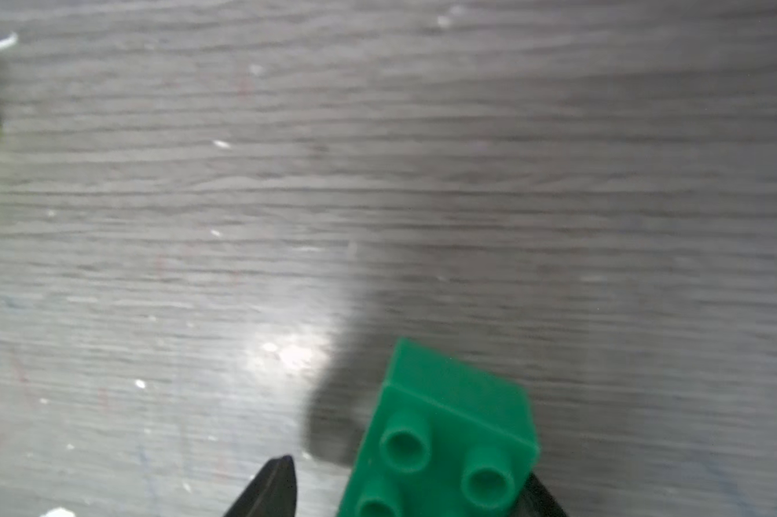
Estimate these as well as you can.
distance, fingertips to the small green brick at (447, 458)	25 mm
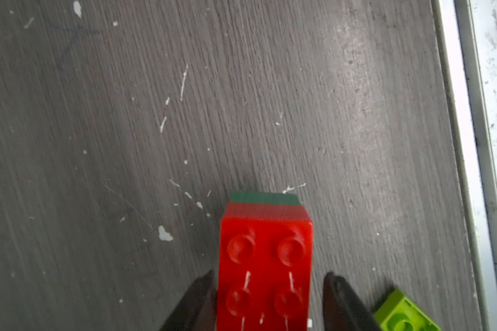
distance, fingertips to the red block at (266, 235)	24 mm
